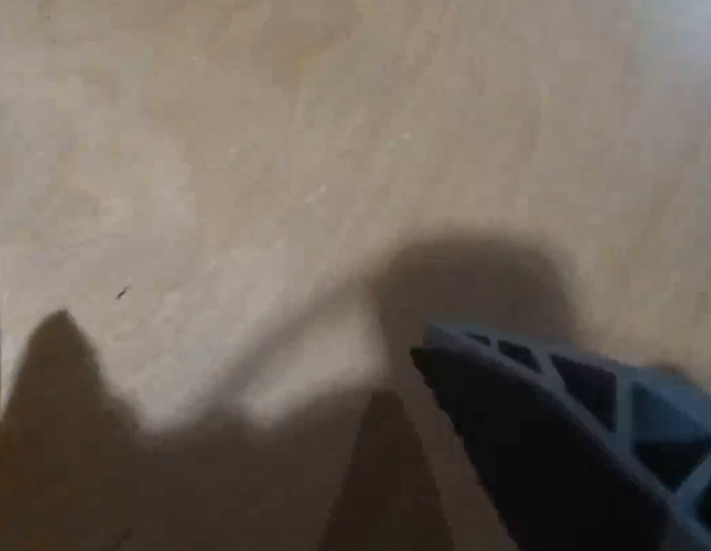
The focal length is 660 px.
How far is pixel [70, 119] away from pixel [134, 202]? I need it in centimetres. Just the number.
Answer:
3.4
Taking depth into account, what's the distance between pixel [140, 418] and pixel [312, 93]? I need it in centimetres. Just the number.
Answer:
8.7
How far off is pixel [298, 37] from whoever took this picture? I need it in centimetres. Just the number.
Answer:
16.9
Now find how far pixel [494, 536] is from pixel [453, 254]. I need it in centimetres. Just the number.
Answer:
5.4
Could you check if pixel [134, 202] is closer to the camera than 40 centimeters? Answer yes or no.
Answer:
Yes.
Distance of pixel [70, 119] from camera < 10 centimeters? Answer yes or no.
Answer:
No.
